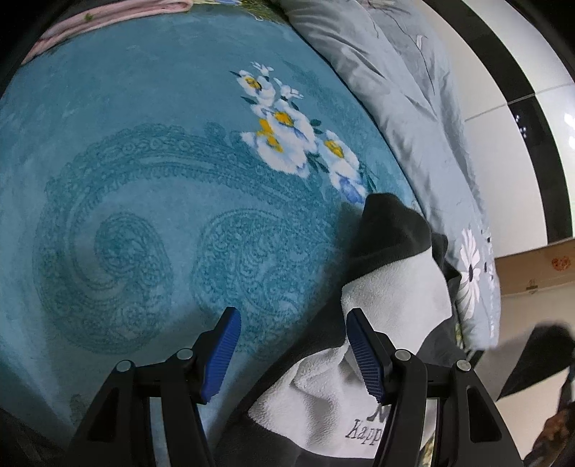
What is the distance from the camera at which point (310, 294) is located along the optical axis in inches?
7.41

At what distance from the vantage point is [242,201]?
0.571 feet

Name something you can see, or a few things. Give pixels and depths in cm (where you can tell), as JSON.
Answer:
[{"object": "grey floral quilt", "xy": [413, 108], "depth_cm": 40.1}, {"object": "cardboard box", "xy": [531, 265]}, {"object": "fleece garment", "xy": [391, 287], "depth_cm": 16.1}, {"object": "teal blanket", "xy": [151, 172], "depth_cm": 13.5}]

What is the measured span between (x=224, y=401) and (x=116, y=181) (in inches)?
7.01

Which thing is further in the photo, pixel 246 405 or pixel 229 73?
pixel 229 73

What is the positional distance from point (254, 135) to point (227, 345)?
0.189m

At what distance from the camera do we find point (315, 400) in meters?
0.143

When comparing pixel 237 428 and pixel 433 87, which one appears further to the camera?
pixel 433 87

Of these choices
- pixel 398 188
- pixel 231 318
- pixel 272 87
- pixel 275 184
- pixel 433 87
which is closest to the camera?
pixel 231 318

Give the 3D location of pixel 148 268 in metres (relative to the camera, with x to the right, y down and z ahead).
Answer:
(-0.094, 0.012, 0.123)

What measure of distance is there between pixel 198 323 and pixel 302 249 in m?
0.107

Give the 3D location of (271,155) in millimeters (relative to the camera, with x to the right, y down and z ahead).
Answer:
(-19, -93, 202)

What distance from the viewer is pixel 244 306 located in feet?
0.507

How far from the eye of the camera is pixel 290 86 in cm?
24.8

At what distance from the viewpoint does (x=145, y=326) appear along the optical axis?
0.373ft

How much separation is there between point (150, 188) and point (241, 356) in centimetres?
13.9

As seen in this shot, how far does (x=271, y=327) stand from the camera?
0.162m

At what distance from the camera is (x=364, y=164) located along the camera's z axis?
288 mm
